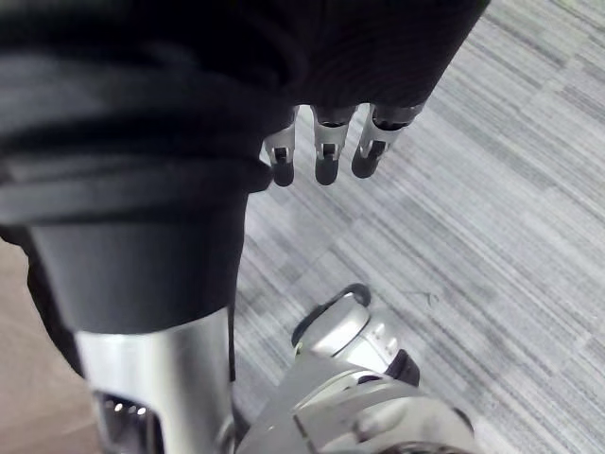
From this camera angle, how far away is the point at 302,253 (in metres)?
0.61

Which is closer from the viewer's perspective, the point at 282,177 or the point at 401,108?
the point at 401,108

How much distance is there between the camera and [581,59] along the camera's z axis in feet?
1.82

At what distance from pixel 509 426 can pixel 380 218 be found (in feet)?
1.40

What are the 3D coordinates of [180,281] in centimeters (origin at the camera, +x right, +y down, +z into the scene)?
(-2.0, 0.7, 4.9)

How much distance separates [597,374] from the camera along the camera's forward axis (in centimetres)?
46.6

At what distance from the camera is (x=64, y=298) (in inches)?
1.88

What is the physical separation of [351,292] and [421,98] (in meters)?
0.51

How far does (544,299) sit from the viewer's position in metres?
0.51

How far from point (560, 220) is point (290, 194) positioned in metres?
0.52

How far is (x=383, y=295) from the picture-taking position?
56.3 centimetres

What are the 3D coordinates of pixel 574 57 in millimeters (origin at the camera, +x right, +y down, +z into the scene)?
(566, -366, 558)

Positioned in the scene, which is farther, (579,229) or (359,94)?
(579,229)

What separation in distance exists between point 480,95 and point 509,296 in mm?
410

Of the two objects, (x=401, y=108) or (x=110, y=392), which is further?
(x=401, y=108)

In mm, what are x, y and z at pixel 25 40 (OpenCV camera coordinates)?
(-42, -31, 43)

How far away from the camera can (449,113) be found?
0.60 metres

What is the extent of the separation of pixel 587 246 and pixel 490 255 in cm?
16.2

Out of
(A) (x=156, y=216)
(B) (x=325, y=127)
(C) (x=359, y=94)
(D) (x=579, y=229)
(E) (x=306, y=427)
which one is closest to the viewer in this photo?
(A) (x=156, y=216)

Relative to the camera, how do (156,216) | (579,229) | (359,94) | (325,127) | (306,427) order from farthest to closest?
(579,229), (306,427), (325,127), (359,94), (156,216)

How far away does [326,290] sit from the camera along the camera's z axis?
1.926ft

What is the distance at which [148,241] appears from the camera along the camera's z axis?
0.149 feet

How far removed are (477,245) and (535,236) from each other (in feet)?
0.33
